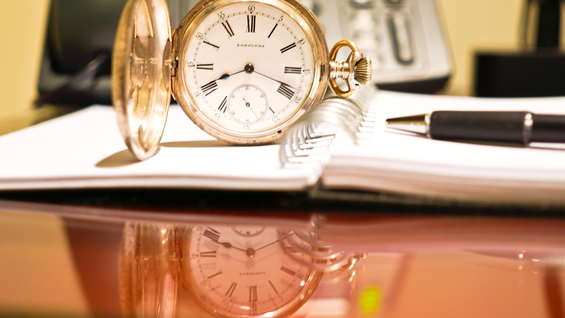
Operator: What does the pen barrel @ (479, 125) measure across? Use mm.
Robot: About 9 mm.
Operator: the small seconds subdial, width
Use mm.
Robot: About 16 mm.
Operator: How long is the pen tip, measured along its longest visible side? Use mm.
Robot: About 14 mm.
Operator: What's the distance to the black minute hand @ (275, 80) from the camera position? Use mm.
Robot: About 245 mm.
